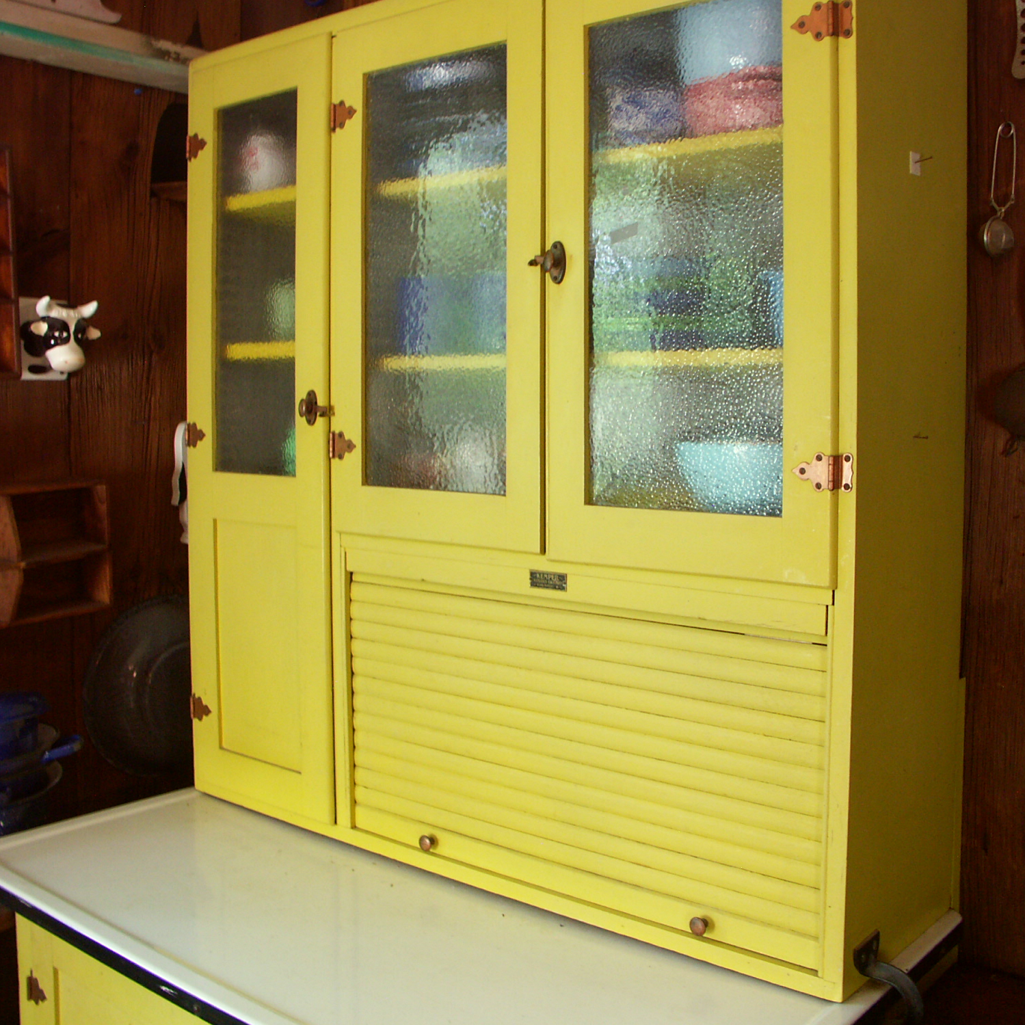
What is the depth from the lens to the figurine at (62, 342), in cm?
172.0
